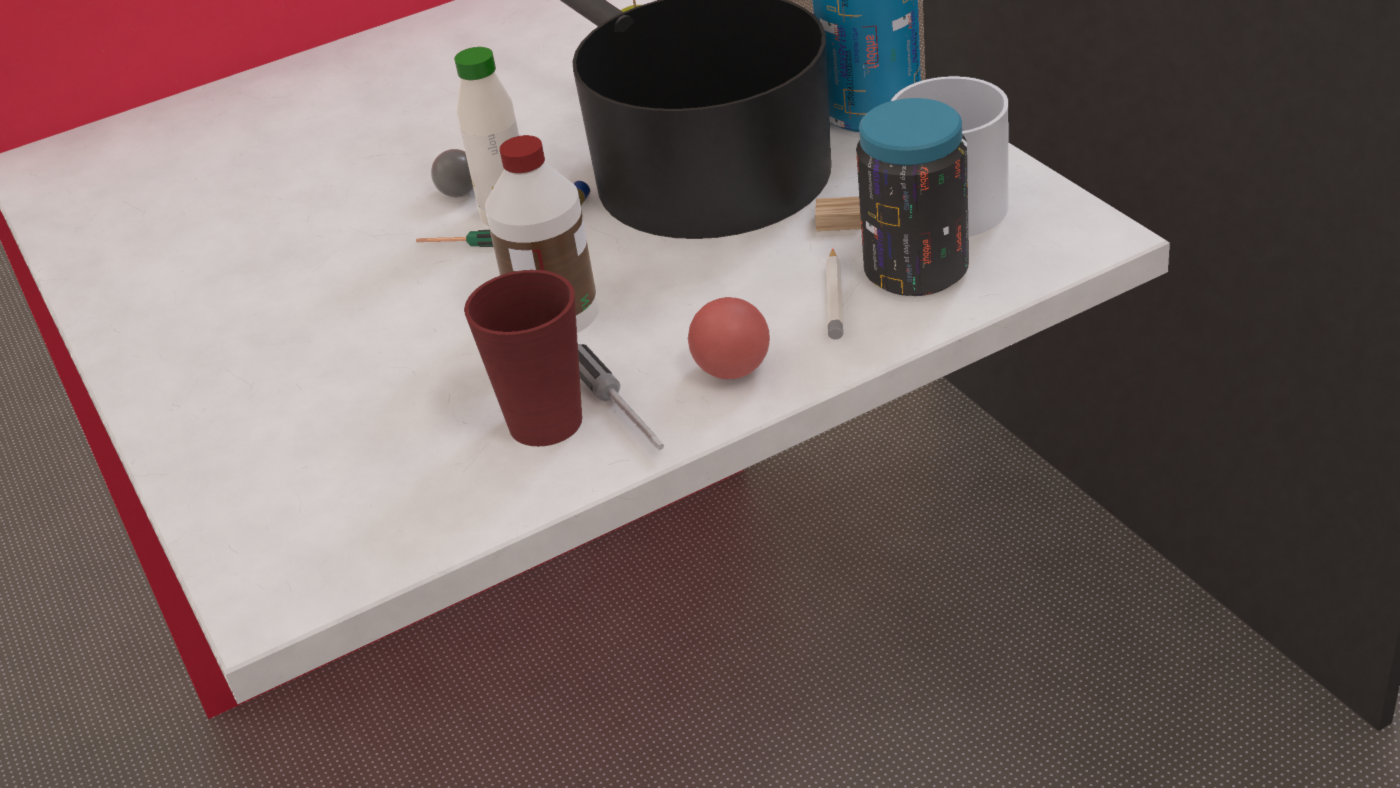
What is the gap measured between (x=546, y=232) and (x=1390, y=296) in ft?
2.719

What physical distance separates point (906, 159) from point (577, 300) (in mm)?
258

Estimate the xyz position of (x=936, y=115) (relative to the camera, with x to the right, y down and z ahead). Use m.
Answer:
(0.165, -0.195, 1.192)

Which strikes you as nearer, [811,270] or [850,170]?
[811,270]

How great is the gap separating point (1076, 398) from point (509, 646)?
0.762 metres

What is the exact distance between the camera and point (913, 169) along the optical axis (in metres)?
1.172

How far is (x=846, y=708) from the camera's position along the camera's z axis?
6.380 feet

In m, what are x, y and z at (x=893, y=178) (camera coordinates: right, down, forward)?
(0.133, -0.149, 1.176)

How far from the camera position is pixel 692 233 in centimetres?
133.1

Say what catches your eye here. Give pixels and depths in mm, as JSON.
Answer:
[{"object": "jar", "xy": [913, 196], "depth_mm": 1182}, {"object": "bottle", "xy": [540, 223], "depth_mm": 1188}]

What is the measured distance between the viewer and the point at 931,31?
6.812 ft

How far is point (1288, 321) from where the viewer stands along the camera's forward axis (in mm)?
1704

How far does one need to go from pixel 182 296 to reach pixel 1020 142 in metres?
1.041

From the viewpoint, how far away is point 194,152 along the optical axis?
60.63 inches

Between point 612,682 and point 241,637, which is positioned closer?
point 241,637

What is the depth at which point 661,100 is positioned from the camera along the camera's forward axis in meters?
1.461

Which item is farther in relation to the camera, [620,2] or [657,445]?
[620,2]

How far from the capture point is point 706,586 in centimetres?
212.5
